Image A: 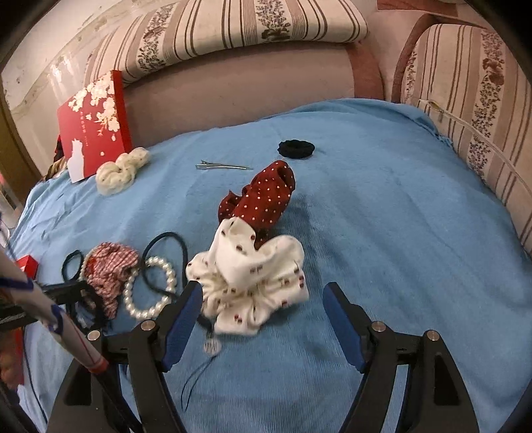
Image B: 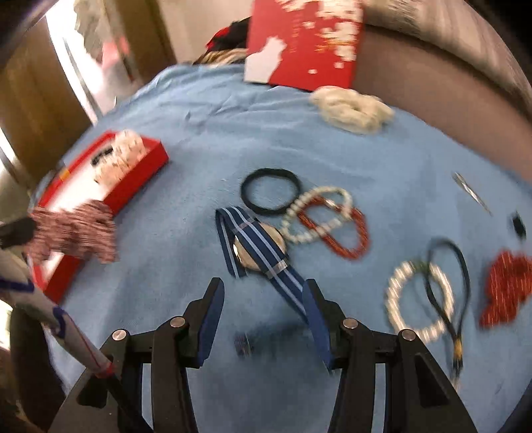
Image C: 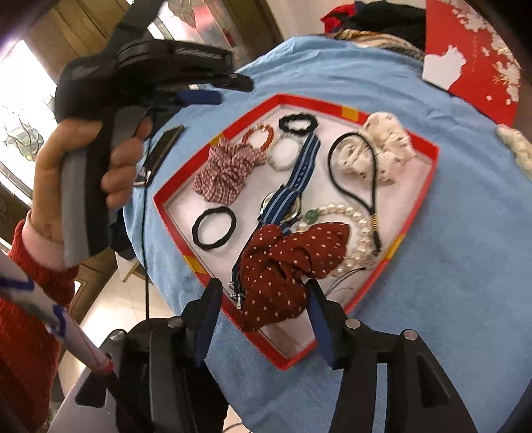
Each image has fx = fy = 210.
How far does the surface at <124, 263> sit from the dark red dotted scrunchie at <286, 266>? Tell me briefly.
71.3 cm
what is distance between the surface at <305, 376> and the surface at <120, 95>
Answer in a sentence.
It comes to 23.3 cm.
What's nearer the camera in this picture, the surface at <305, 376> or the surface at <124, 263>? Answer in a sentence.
The surface at <305, 376> is nearer the lens.
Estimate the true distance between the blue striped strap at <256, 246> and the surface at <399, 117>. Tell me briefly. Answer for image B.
Estimated: 34.5 cm.
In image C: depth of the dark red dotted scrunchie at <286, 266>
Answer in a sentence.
The depth is 11.8 cm.
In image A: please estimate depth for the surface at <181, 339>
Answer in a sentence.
I'd say 7.5 cm.
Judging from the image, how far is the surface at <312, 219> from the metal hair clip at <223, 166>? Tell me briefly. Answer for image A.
15.9 cm or so.
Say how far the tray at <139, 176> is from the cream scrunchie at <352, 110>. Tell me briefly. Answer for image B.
Approximately 29.0 cm.
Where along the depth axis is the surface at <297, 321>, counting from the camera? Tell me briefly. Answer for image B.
About 12.7 cm from the camera.
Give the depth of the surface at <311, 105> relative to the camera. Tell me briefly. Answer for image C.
Roughly 25.4 cm.
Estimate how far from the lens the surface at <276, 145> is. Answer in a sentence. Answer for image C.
It's 24.7 cm away.
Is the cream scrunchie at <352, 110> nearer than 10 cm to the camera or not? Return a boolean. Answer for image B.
false
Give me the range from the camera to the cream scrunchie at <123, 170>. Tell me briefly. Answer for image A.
About 29.2 cm from the camera.
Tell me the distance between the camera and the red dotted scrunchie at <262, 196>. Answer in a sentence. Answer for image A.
I'd estimate 14.6 cm.
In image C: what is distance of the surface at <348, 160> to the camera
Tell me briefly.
17.3 cm or so.
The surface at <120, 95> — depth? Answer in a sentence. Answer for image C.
That's 8.0 cm.
